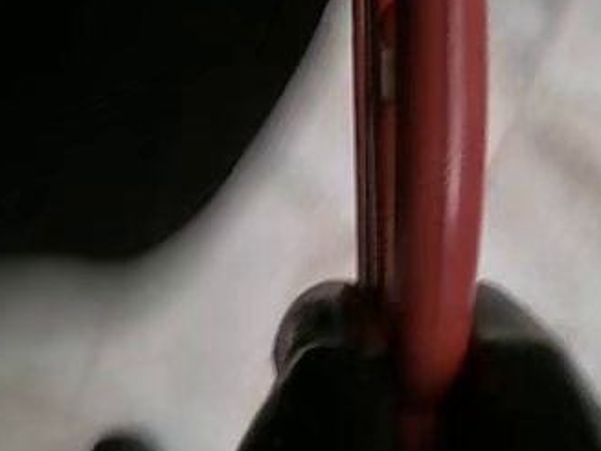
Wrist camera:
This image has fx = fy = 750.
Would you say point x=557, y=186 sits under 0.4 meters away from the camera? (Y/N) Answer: N
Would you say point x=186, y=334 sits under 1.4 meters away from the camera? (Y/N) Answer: Y
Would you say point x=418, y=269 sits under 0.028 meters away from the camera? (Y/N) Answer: N
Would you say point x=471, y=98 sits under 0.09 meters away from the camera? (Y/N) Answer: Y
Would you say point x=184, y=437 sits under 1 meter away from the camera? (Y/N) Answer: Y
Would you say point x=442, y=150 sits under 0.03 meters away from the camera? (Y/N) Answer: N
